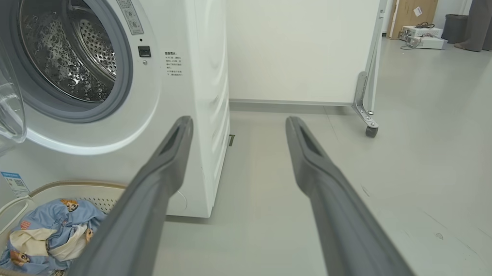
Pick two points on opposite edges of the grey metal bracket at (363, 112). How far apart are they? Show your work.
True size ≈ 25.2 cm
Edges: (357, 80), (369, 136)
Apparent size = √((369 - 357)² + (136 - 80)²) = 57 px
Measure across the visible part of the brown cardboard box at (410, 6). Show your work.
True size ≈ 41.0 cm
Edges: (393, 3), (434, 11)
Apparent size = √((434 - 393)² + (11 - 3)²) = 42 px
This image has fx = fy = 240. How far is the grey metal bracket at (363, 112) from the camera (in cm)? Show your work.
Depth = focal length · true size / apparent size = 240 · 25.2 / 57 = 106.1 cm
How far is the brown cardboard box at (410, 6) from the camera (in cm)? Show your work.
Depth = focal length · true size / apparent size = 240 · 41.0 / 42 = 234.3 cm
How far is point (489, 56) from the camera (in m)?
1.92
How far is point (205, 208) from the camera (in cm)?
60.5
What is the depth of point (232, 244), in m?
0.58
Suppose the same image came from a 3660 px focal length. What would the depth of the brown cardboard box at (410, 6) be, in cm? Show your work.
Depth = focal length · true size / apparent size = 3660 · 41.0 / 42 = 3572.9 cm
